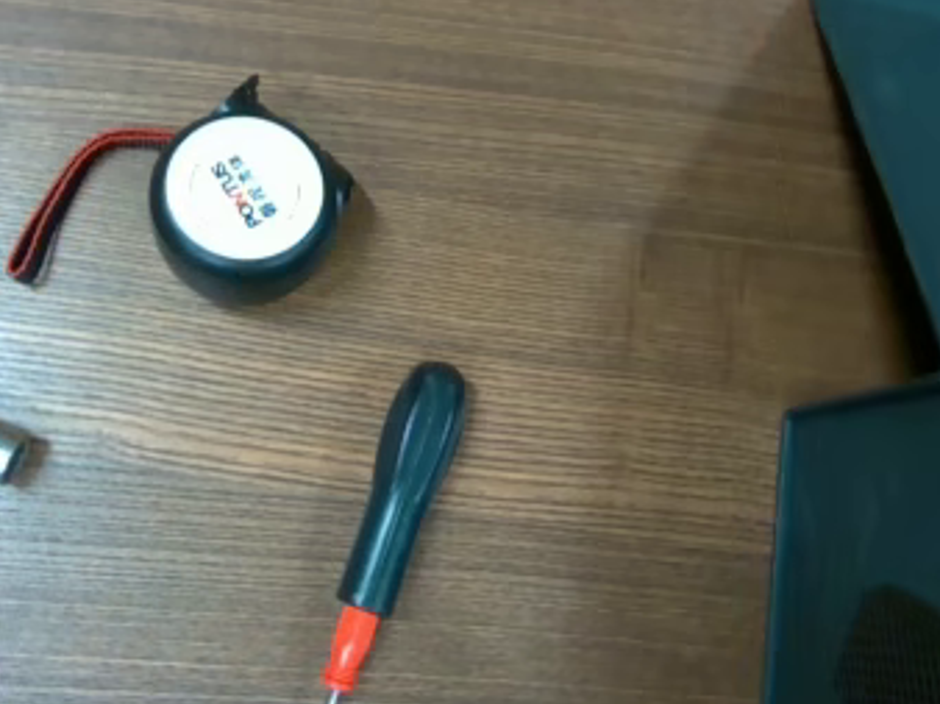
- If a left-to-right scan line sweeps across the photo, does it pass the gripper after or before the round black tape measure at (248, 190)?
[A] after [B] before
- A
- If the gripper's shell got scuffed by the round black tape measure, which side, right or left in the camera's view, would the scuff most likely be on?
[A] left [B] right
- A
